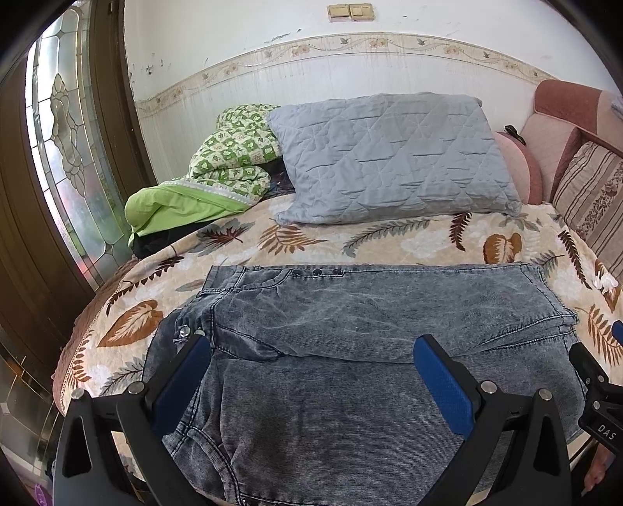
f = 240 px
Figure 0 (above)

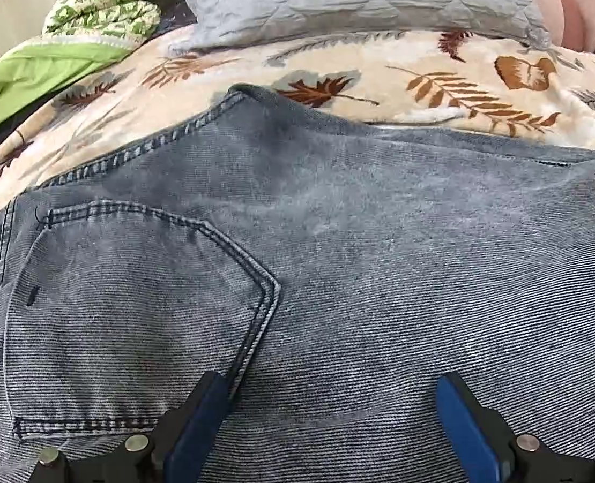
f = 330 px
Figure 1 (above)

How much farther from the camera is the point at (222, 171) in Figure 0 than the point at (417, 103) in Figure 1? 0.331 m.
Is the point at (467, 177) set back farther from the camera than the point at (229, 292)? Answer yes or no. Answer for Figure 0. Yes.
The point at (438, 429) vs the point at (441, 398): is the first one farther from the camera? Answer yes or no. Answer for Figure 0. Yes.
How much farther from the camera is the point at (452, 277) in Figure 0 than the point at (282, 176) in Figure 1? 0.156 m.
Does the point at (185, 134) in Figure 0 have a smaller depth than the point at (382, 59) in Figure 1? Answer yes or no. No.
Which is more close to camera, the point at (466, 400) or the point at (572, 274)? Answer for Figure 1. The point at (466, 400).
